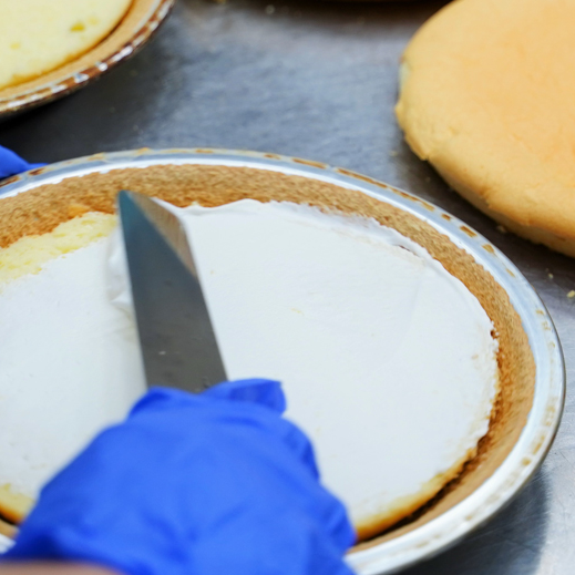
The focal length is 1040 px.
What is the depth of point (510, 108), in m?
0.468
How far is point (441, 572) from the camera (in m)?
0.339
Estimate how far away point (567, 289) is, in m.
0.431
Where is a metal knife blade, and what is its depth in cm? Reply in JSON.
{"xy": [167, 299], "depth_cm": 35.3}
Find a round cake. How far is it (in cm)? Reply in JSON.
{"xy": [268, 319], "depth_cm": 37.0}
